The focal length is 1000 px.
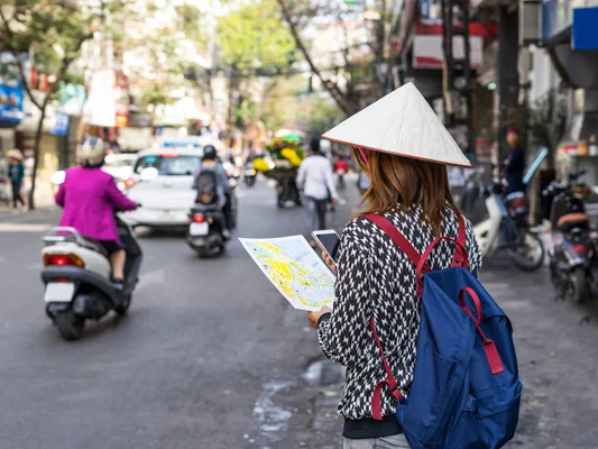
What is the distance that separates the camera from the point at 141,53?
3591 centimetres

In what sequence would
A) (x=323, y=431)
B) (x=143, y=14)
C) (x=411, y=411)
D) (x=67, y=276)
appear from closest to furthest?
(x=411, y=411) < (x=323, y=431) < (x=67, y=276) < (x=143, y=14)

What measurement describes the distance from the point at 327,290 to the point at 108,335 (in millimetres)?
6097

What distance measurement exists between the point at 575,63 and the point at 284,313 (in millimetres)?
7926

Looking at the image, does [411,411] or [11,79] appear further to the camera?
[11,79]

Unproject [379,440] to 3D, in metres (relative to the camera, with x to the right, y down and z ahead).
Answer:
(0.21, 0.57, 2.62)

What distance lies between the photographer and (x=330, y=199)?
1537cm

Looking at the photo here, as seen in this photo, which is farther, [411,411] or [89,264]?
[89,264]

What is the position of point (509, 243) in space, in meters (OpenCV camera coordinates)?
(2.77, 0.24, 13.06)

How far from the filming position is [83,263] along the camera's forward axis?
8.25 m

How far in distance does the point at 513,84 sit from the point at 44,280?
51.7 ft

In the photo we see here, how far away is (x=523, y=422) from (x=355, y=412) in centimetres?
355

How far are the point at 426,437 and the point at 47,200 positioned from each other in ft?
104

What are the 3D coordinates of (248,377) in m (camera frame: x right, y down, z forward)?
(-0.37, 1.11, 7.22)

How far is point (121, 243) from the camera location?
915 centimetres

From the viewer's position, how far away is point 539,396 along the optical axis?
21.3ft

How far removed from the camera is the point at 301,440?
18.6 ft

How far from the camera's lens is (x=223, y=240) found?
1486 cm

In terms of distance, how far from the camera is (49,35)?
84.5 ft

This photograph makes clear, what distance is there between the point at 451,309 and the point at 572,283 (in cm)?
805

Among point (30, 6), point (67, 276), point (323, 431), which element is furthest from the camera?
point (30, 6)

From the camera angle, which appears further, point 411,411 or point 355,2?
point 355,2

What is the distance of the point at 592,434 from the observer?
560 cm
